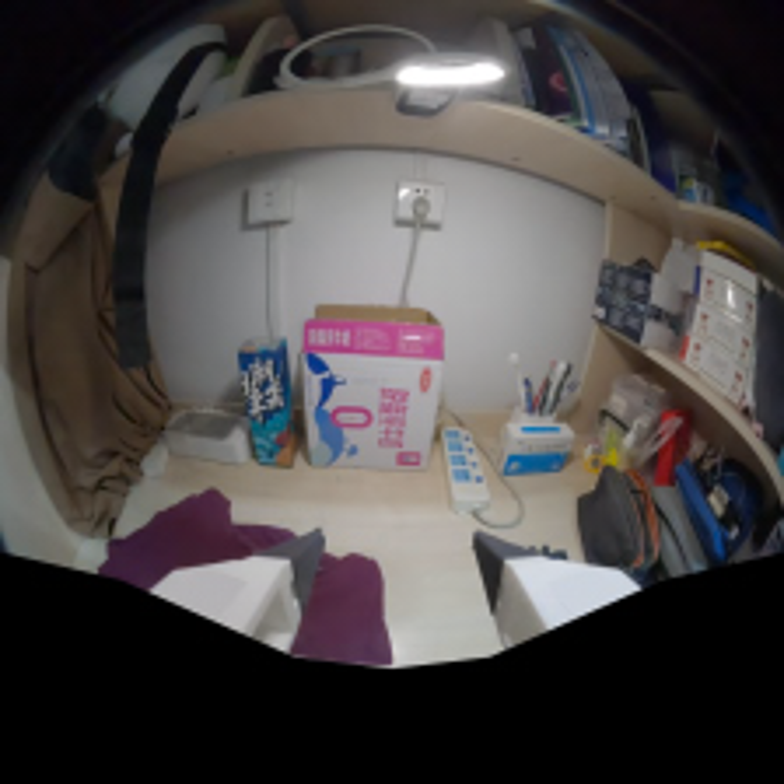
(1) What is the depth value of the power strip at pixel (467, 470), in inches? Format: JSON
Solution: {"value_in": 20.7}
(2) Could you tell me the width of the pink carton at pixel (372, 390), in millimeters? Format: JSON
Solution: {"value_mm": 217}
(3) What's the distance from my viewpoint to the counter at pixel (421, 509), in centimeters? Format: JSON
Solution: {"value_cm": 48.3}
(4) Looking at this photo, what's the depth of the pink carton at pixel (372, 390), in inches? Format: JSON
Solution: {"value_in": 19.3}
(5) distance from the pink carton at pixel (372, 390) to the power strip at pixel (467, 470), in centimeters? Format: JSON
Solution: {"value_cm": 22.3}
